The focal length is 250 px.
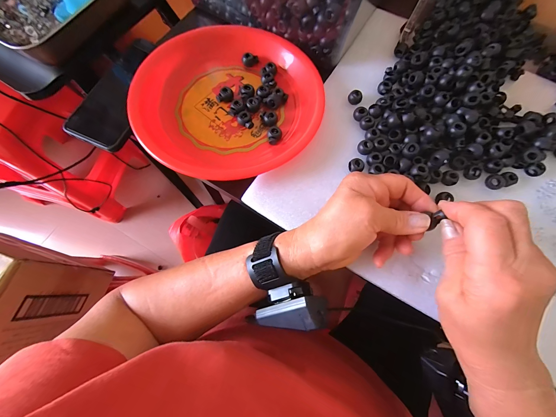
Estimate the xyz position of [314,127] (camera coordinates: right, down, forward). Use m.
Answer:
(0.043, -0.097, 0.296)

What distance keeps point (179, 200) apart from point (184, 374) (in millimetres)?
986

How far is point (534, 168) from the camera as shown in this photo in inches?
11.65

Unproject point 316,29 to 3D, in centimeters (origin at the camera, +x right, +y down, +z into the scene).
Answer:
(4.8, -22.4, 31.3)

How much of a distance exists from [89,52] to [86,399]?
1.466ft

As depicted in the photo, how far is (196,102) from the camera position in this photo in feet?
1.06

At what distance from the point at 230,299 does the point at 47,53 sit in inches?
15.30

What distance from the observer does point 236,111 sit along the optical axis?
0.31 m

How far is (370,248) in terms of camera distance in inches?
10.52

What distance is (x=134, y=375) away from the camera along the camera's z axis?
0.18m

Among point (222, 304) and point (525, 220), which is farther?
point (222, 304)

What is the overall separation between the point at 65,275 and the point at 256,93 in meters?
0.43

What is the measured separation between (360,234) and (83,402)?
221 mm

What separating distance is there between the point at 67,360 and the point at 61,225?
1.23m

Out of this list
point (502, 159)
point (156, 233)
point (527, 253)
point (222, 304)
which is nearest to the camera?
point (527, 253)

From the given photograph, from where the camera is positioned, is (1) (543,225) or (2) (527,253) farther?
(1) (543,225)

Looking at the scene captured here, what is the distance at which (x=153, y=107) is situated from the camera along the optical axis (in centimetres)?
31.2

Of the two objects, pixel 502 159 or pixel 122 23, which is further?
pixel 122 23

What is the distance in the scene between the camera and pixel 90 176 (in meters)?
0.88

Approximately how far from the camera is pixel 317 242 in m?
0.22

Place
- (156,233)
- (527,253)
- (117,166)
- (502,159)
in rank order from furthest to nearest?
(156,233)
(117,166)
(502,159)
(527,253)

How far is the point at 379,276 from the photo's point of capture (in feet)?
0.86

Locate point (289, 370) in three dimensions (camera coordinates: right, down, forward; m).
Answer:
(0.012, 0.160, 0.247)
